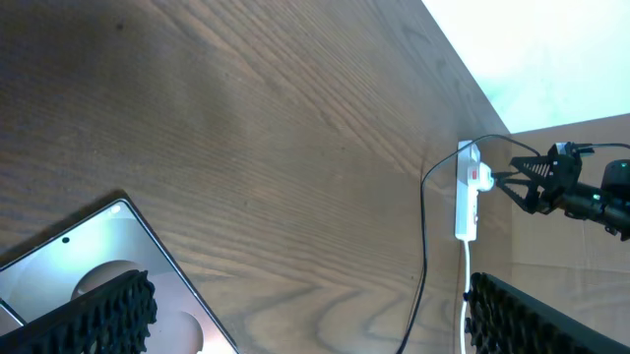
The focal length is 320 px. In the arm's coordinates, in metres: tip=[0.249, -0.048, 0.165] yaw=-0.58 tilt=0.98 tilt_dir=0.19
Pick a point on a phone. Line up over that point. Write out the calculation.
Phone: at (110, 245)
Spot straight below the gripper: (129, 255)
Offset right in the picture ≈ -0.011 m
Offset up in the picture ≈ 0.007 m
Picture right, in the arm's axes = (cos(yaw), sin(yaw)) = (cos(-0.58), sin(-0.58)) = (0.836, -0.548)
Picture up, in the arm's axes = (-sin(yaw), cos(yaw)) = (0.548, 0.836)
Move = offset right × picture right + offset up × picture up = -0.011 × (0.836, -0.548) + 0.007 × (0.548, 0.836) = (-0.005, 0.012) m
New position = tip + move = (0.249, -0.048) + (-0.005, 0.012) = (0.244, -0.036) m
Distance to move = √((-0.005)² + 0.012²) = 0.013 m
Lined up to begin with (within 0.02 m)? 0.013 < 0.02, so yes
